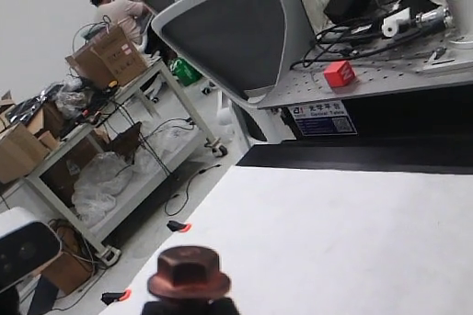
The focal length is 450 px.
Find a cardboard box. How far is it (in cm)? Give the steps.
Location: (68, 273)
Edge pixels: (55, 285), (80, 260)
Span in the image = √((80 - 55)² + (285 - 260)²) = 35 px
Real span ≈ 20.5 cm
Distance from the camera = focal length · real span / span in the image = 450 · 20.5 / 35 = 263.6 cm
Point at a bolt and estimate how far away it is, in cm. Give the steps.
Location: (189, 275)
Edge pixels: (156, 273), (223, 273)
Span in the image = 223 - 156 = 67 px
Real span ≈ 1.6 cm
Distance from the camera = focal length · real span / span in the image = 450 · 1.6 / 67 = 10.7 cm
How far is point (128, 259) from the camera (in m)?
2.511
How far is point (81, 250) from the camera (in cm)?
266.7
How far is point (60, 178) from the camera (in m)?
2.874
